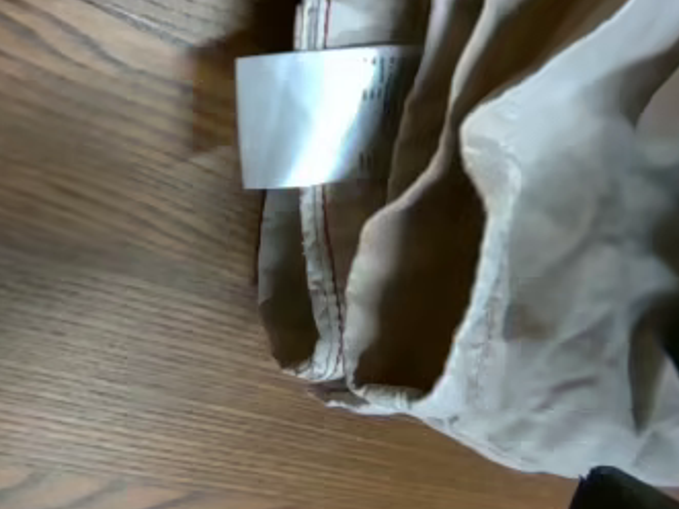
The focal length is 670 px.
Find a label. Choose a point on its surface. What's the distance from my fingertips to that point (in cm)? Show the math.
Where the fingertips would meet: at (253, 490), depth ≈ 9.5 cm
Label: at (292, 150), depth ≈ 19.8 cm
Forward = object depth - fingertip depth = 19.8 - 9.5 = 10.3 cm
Right of the fingertips ≈ 1.0 cm
Down from the fingertips ≈ -6.4 cm
Total distance = √(forward² + right² + down²) = √(10.3² + 1.0² + (-6.4)²) = 12.2 cm
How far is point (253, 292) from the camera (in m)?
0.251
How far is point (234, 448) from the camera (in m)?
0.274
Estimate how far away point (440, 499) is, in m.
0.322
